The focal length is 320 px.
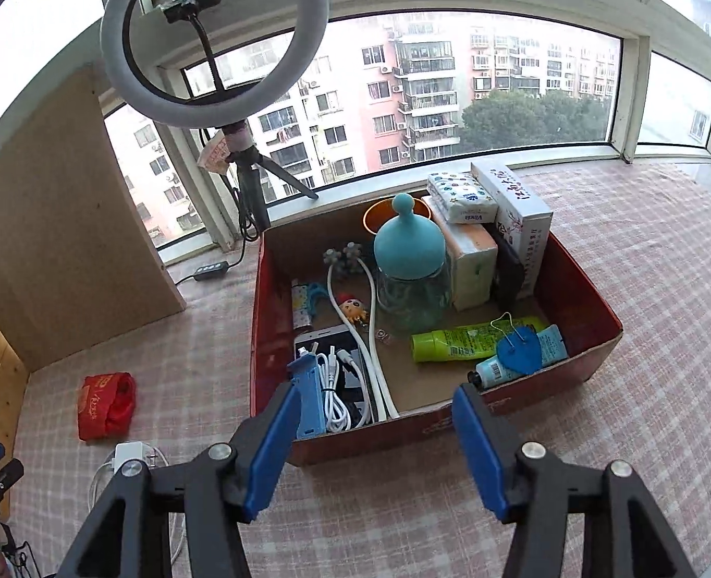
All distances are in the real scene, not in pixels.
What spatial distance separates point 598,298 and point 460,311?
14.2 centimetres

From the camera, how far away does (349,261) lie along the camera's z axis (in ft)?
1.237

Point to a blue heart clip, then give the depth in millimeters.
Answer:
[519,355], 248 millimeters

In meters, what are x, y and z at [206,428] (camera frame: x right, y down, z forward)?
(-0.164, 0.148, 0.298)

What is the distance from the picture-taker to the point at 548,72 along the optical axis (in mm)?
398

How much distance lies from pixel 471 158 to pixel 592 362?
42.7cm

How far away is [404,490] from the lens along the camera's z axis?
0.766 ft

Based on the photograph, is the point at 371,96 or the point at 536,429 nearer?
the point at 536,429

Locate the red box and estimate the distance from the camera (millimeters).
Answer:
[266, 333], 268 millimeters

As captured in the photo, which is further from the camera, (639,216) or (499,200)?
(639,216)

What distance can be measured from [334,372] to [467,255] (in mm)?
156

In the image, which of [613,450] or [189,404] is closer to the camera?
[613,450]

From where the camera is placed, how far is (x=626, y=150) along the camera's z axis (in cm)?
47.0

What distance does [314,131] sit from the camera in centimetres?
44.2

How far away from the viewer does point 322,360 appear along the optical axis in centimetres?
28.8

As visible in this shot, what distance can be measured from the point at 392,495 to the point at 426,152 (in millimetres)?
496

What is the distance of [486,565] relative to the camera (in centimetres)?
17.1

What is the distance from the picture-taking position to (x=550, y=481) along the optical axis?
58mm

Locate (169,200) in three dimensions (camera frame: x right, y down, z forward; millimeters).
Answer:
(-320, -153, 470)
